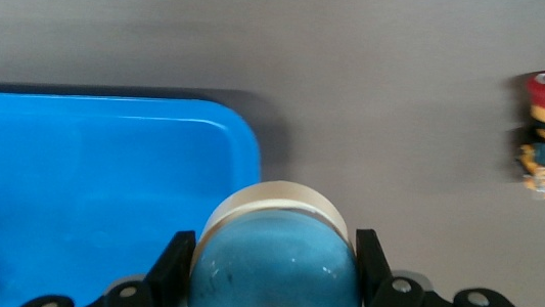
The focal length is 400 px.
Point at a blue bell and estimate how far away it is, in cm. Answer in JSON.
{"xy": [275, 272], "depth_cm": 11.7}
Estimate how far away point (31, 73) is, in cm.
28.2
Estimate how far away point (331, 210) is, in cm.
14.3
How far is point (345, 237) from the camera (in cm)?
13.5
